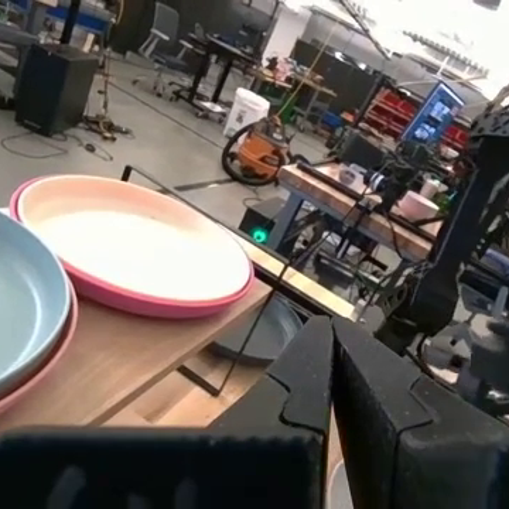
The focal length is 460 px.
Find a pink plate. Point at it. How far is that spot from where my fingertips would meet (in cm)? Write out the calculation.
Where the fingertips would meet: pixel (335, 338), depth ≈ 11.0 cm
Pink plate: pixel (156, 262), depth ≈ 38.3 cm
Forward = object depth - fingertip depth = 38.3 - 11.0 = 27.3 cm
Right of the fingertips ≈ -12.4 cm
Down from the fingertips ≈ -1.6 cm
Distance = sqrt(forward^2 + right^2 + down^2) = sqrt(27.3^2 + (-12.4)^2 + (-1.6)^2) = 30.0 cm
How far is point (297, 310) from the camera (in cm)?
74.8
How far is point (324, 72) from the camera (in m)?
5.040
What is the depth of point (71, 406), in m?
0.238
